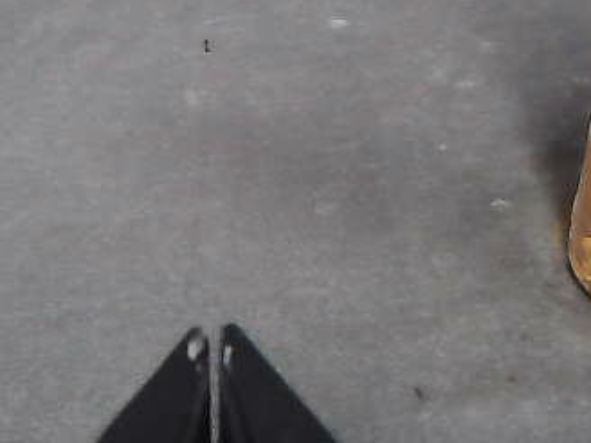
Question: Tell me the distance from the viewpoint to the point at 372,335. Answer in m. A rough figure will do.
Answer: 0.29 metres

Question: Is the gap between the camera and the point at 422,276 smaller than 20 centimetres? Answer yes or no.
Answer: no

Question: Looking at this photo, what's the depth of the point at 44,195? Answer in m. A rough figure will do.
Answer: 0.36 metres

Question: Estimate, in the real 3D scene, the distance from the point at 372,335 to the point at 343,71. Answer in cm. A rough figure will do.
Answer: 18 centimetres

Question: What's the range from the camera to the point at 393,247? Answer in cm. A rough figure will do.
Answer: 32 centimetres

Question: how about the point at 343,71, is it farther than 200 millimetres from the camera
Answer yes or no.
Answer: yes

